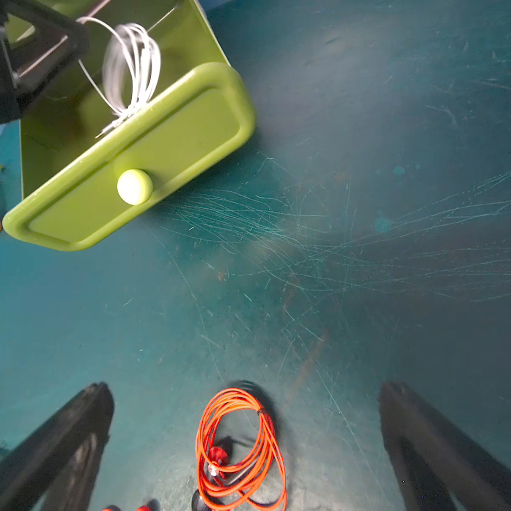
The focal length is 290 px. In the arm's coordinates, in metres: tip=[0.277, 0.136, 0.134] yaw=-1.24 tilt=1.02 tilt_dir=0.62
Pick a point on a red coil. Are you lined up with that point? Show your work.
Red coil: pixel (239, 446)
Spot straight below the gripper: (316, 406)
Offset right in the picture: about -0.058 m
Offset up in the picture: about -0.024 m
Picture right, in the arm's axes = (cos(yaw), sin(yaw)) = (cos(-1.24), sin(-1.24)) = (0.325, -0.946)
Picture up, in the arm's axes = (-sin(yaw), cos(yaw)) = (0.946, 0.325)
Move = offset right * picture right + offset up * picture up = -0.058 * (0.325, -0.946) + (-0.024) * (0.946, 0.325) = (-0.042, 0.047) m
New position = tip + move = (0.277, 0.136) + (-0.042, 0.047) = (0.235, 0.183) m
Distance to move = sqrt((-0.042)^2 + 0.047^2) = 0.063 m
Lined up (within 0.02 m)? 0.063 >= 0.02, so no
